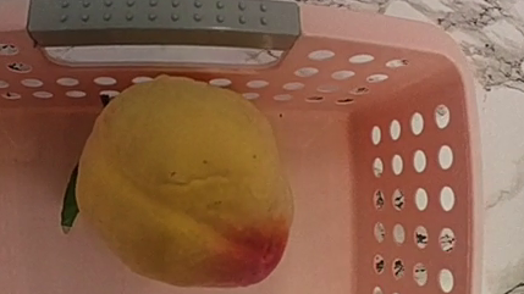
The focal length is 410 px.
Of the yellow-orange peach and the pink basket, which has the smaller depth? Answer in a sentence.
Between the yellow-orange peach and the pink basket, the one closer to the camera is the yellow-orange peach.
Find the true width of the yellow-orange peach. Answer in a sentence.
To grasp the yellow-orange peach, the gripper must open about 7.1 centimetres.
